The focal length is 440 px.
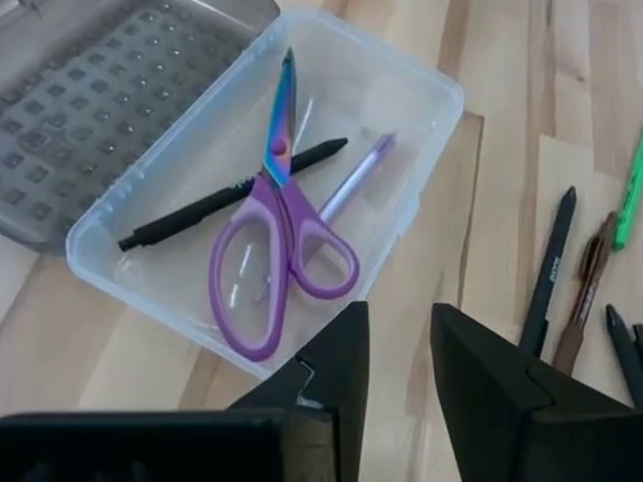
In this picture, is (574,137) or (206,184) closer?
(206,184)

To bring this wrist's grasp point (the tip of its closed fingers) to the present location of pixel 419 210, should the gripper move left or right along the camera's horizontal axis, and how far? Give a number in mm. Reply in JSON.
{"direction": "right", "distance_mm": 43}

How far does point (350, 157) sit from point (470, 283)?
0.367 feet

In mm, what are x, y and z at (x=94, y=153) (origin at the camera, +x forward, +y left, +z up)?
(266, 132, 51)

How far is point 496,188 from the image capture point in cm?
28.6

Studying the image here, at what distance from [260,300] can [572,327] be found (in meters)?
0.180

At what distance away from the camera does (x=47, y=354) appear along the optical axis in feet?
0.719

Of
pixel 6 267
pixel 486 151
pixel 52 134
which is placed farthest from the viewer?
pixel 486 151

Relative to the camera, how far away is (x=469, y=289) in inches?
9.92

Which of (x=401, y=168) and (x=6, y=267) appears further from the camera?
(x=401, y=168)

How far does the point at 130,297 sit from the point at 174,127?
0.106m

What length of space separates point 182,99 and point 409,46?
0.178 meters

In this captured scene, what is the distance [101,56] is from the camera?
299mm

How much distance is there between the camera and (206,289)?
239 millimetres

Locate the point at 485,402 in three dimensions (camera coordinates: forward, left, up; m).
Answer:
(0.069, -0.027, -0.027)

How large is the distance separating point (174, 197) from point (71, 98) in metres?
0.096

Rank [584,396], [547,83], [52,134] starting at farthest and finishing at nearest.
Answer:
[547,83], [52,134], [584,396]

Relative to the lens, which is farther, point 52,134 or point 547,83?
point 547,83

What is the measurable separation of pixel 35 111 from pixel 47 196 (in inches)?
2.39

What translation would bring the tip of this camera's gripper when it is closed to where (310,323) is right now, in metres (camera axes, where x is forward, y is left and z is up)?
(0.128, 0.026, -0.024)

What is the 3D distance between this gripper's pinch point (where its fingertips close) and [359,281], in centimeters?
14.0

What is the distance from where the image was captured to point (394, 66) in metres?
0.327

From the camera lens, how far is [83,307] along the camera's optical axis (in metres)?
0.230

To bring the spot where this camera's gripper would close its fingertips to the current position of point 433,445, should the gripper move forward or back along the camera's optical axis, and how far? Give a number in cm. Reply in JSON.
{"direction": "forward", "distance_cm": 10.5}

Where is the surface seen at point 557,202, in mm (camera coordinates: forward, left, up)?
(286, -164, 27)

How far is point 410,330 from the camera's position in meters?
0.238

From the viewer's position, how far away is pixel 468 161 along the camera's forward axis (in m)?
0.294
